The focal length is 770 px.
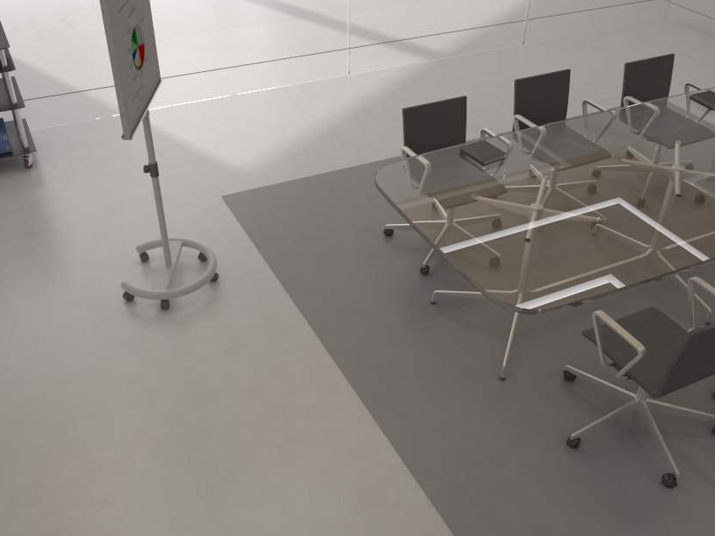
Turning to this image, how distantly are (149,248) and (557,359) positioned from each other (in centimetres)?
232

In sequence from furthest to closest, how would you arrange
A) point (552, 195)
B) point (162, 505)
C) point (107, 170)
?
point (107, 170), point (552, 195), point (162, 505)

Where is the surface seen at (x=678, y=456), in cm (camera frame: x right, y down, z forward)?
(139, 82, 333)

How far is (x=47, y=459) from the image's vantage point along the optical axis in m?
3.28

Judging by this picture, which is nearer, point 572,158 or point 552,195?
point 552,195

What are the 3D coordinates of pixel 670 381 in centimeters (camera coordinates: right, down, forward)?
(121, 44, 297)

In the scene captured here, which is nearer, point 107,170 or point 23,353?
point 23,353

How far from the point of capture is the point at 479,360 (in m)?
3.80

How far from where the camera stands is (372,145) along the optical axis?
567cm

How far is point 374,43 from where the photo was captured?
669 centimetres

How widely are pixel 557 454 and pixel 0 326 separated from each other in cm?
282

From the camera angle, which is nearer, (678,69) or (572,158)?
(572,158)

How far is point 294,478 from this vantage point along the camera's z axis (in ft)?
10.5

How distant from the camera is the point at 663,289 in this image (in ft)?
14.1

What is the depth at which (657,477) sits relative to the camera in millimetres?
3238

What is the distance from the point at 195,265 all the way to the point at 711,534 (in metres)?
2.91

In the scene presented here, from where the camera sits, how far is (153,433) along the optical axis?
3403mm

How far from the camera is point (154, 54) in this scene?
12.5 ft

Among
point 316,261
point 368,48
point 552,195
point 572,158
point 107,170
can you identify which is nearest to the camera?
point 552,195

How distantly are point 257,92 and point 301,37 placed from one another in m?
0.57

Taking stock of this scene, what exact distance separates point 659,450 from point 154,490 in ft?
7.10

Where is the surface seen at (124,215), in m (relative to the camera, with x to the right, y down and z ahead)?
(-1.46, -0.33, 4.83)

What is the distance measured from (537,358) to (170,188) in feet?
8.77
